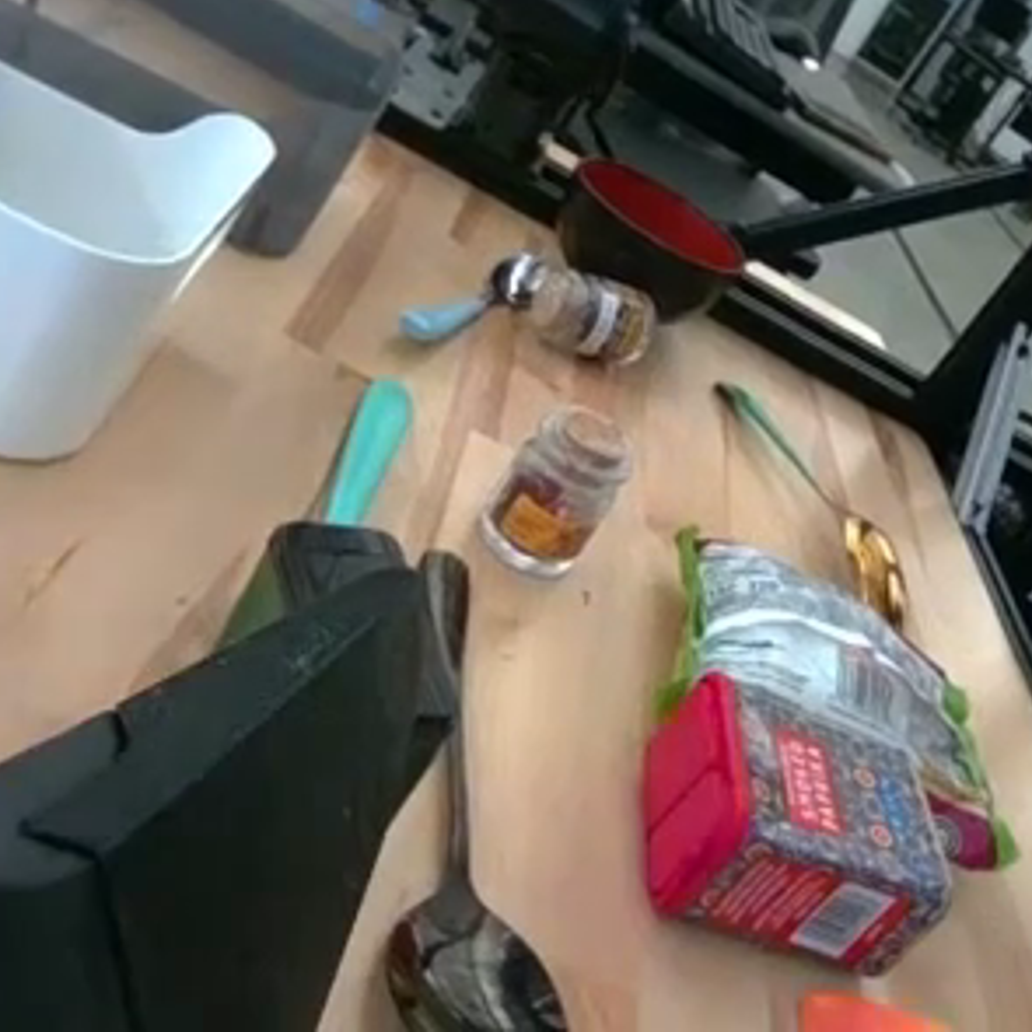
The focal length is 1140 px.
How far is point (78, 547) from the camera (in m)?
0.324
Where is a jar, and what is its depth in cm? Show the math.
Pixel: (543, 519)
Endpoints: (516, 563), (600, 418)
Apparent size = sqrt((600 - 516)^2 + (563 - 418)^2) = 168 px
Real size: about 6.4 cm
Depth = focal length * real size / apparent size = 1140 * 6.4 / 168 = 43.4 cm
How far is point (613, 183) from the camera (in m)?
0.695
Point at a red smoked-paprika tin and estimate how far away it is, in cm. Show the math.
Pixel: (799, 862)
Endpoints: (646, 779), (949, 874)
Apparent size = sqrt((949 - 646)^2 + (874 - 779)^2) = 318 px
Real size: about 9.8 cm
Depth = focal length * real size / apparent size = 1140 * 9.8 / 318 = 35.1 cm
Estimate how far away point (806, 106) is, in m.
1.305
